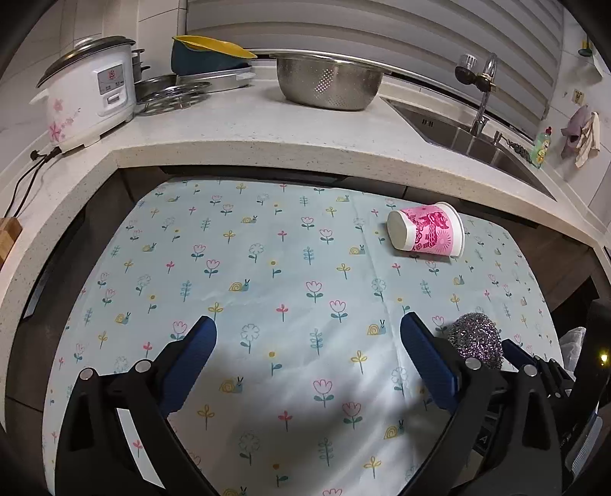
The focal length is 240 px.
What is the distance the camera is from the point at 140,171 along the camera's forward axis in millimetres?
317

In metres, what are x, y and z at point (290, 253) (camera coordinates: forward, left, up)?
(0.255, 0.018, -0.006)

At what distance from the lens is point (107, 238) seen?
0.31m

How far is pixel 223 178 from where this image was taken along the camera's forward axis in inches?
13.17

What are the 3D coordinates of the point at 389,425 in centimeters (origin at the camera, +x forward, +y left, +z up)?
(13.9, -6.6, -14.3)

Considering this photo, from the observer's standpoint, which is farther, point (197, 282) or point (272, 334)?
point (197, 282)

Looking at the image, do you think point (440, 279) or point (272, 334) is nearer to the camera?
point (272, 334)

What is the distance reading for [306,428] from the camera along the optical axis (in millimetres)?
138

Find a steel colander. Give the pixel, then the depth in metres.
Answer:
(328, 80), 0.370 metres

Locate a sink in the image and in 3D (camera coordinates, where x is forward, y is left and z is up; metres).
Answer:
[470,140], at (0.654, -0.614, 0.400)

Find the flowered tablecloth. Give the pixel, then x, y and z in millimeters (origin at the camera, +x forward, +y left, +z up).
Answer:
(267, 267), at (240, 40, -20)

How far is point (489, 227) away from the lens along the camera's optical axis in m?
0.34

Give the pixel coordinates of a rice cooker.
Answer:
(87, 92)

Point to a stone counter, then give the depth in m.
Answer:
(248, 149), 0.294 m

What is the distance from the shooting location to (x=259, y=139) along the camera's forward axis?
0.942ft

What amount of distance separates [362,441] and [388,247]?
0.21 metres

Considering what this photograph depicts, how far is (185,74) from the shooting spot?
458mm

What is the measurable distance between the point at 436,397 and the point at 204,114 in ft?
1.63

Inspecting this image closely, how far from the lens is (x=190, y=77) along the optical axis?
0.46 metres

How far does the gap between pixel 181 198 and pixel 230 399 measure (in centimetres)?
27.8

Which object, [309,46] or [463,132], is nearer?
[309,46]

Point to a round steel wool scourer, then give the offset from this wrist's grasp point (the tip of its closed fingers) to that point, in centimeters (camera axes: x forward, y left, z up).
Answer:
(474,339), offset (2.0, -14.3, -4.3)

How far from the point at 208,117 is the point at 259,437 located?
0.46 metres
